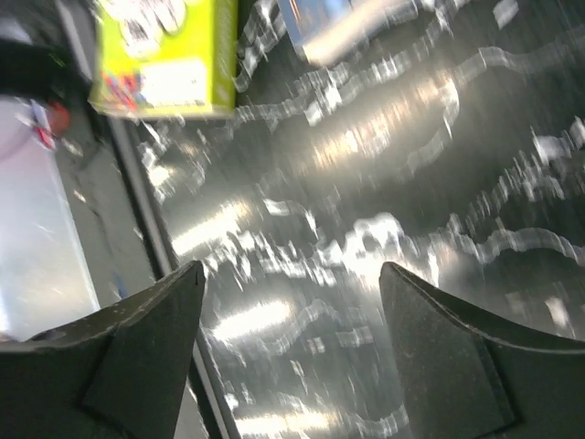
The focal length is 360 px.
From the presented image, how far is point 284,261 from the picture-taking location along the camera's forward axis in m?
0.255

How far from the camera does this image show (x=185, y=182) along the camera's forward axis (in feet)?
1.005

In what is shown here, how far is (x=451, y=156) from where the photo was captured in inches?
7.29

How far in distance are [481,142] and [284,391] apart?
0.216 metres

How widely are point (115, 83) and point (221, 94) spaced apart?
11.2cm

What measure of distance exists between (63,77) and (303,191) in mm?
320

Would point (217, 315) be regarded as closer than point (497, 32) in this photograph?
No

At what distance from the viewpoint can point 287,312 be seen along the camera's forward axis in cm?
25.9

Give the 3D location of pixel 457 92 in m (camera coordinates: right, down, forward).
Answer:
(0.082, -0.066, 0.180)

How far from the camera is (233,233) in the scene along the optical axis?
28.1 cm

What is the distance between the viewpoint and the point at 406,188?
200 mm

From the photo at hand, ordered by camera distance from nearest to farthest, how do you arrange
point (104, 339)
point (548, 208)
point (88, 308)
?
1. point (104, 339)
2. point (548, 208)
3. point (88, 308)

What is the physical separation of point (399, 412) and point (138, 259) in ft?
0.897

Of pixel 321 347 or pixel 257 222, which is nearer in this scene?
pixel 321 347

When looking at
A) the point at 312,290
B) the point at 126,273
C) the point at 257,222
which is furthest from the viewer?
the point at 126,273

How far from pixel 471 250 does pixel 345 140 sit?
94 millimetres

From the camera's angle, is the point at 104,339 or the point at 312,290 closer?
the point at 104,339

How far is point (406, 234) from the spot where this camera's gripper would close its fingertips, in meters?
0.085

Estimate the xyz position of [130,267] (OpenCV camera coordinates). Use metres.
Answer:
(-0.170, 0.045, 0.366)

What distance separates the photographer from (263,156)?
0.837 ft

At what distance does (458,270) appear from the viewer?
0.189 m

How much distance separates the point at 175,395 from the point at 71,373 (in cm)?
6.0

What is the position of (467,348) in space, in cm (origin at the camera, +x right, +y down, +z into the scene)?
(3.6, 2.6, 7.4)

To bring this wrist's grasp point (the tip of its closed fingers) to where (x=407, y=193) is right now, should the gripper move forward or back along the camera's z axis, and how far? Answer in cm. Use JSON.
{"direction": "forward", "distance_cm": 5.1}

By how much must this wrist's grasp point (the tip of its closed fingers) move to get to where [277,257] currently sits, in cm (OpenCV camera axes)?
(-1.2, 0.5, 10.9)

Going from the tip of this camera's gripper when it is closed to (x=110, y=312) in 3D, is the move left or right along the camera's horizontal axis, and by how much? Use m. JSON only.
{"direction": "left", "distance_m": 0.047}

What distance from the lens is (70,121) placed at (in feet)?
1.293
